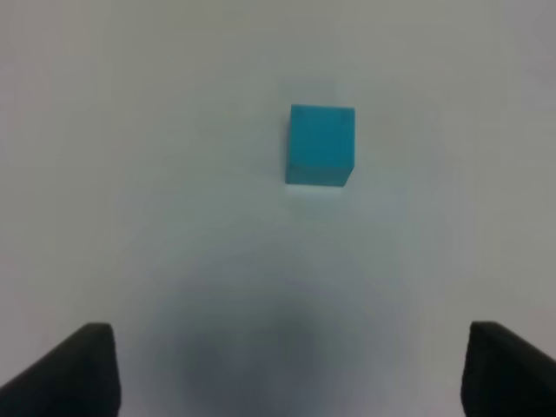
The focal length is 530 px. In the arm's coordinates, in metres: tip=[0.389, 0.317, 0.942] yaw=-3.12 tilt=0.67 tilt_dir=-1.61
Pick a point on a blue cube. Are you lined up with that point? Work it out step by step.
Blue cube: at (321, 151)
Spot straight below the gripper: (272, 349)
Error right in the image ~ 0.028 m
Error up in the image ~ 0.112 m
Image right, in the arm's axes = (cos(yaw), sin(yaw)) = (cos(-3.12), sin(-3.12)) = (-1.000, -0.022)
Image up, in the arm's axes = (-sin(yaw), cos(yaw)) = (0.022, -1.000)
Move = error right * image right + error up * image up = 0.028 * (-1.000, -0.022) + 0.112 * (0.022, -1.000) = (-0.026, -0.113) m
New position = tip + move = (0.389, 0.317) + (-0.026, -0.113) = (0.363, 0.204) m
Length of the move = sqrt((-0.026)**2 + (-0.113)**2) = 0.116 m
Lined up (within 0.02 m)? 0.116 >= 0.02, so no
